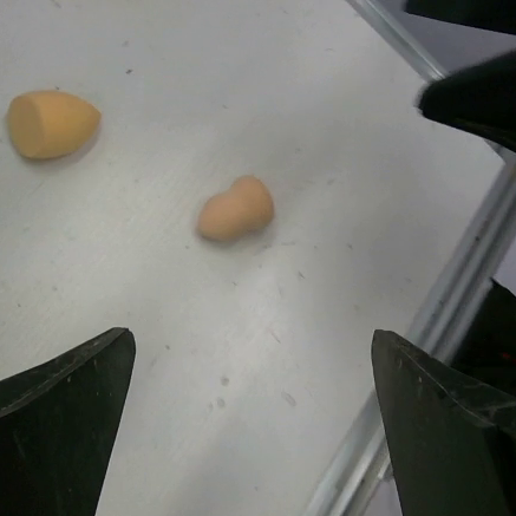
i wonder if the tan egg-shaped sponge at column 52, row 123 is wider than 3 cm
yep

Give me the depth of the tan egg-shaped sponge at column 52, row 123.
Its depth is about 28.0 cm.

